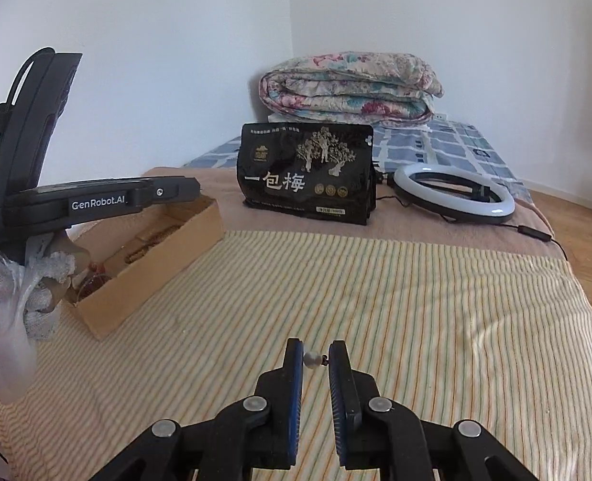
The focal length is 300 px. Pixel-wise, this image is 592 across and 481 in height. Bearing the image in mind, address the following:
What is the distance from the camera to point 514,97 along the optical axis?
1.120 meters

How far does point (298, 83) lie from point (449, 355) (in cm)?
116.5

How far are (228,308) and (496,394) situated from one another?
295 millimetres

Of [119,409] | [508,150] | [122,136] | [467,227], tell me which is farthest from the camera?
[508,150]

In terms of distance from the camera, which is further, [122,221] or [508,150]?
[508,150]

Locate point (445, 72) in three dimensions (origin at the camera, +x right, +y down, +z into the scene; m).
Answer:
(0.766, -0.910, 1.225)

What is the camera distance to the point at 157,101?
0.733 metres

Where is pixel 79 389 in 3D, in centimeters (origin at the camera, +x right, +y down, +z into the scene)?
(-24.5, 15.6, 23.0)

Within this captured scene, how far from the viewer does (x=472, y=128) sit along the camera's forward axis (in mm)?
1196

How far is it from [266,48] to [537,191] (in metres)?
1.708

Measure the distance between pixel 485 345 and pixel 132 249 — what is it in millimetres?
517

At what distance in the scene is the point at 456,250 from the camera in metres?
0.371

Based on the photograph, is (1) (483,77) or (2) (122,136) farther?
(1) (483,77)

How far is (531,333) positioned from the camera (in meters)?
0.238

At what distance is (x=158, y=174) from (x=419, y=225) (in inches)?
25.78

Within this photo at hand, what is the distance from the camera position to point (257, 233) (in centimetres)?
44.5

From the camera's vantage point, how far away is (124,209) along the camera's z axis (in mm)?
146

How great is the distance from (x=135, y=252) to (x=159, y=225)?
3.24 inches

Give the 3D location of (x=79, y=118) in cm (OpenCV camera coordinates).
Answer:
(-50.8, -30.0, 51.1)

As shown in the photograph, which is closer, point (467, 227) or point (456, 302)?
point (456, 302)

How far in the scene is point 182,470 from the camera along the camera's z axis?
0.051 meters

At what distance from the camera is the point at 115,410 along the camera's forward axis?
0.700 ft

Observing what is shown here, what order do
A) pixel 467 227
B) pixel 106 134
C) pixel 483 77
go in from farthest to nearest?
pixel 483 77 → pixel 106 134 → pixel 467 227
